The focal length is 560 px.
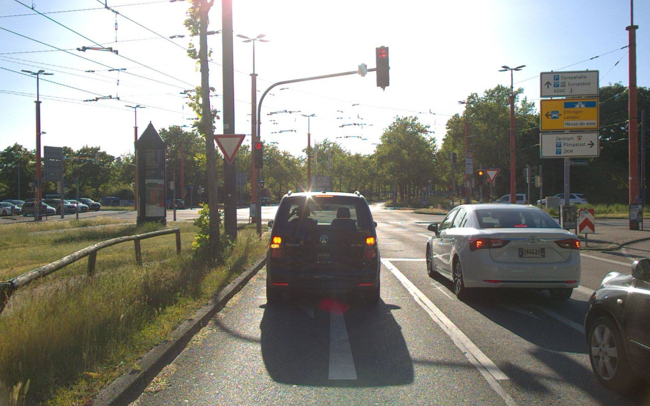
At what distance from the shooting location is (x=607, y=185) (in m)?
66.0

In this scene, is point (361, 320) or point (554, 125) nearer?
point (361, 320)

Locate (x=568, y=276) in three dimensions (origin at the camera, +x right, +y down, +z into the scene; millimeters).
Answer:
(3504, 1011, 8096)

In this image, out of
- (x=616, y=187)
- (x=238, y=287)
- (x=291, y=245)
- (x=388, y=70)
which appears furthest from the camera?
(x=616, y=187)

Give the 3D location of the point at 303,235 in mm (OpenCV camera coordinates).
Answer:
(-308, 444, 8021)

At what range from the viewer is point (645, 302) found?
14.1ft

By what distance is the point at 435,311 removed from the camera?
7.87 m

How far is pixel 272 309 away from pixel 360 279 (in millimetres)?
1310

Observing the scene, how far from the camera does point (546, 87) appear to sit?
22330 mm

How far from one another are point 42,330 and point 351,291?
435 centimetres

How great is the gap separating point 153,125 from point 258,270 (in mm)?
20964

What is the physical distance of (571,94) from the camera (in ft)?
72.8

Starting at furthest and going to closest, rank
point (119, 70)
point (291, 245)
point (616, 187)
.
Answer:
point (616, 187) > point (119, 70) > point (291, 245)

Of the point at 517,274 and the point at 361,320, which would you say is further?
the point at 517,274

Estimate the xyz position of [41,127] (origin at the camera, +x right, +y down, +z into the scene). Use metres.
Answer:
(-25.28, -6.44, 50.41)

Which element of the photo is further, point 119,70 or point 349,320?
point 119,70

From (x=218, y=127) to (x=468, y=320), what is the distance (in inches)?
298

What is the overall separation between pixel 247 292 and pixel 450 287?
3.55 m

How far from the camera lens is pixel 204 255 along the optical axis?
443 inches

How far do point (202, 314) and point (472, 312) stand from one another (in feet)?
11.9

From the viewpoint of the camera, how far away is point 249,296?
8.99 m

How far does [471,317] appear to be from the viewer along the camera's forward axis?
757 cm

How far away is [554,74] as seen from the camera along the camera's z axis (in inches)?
876
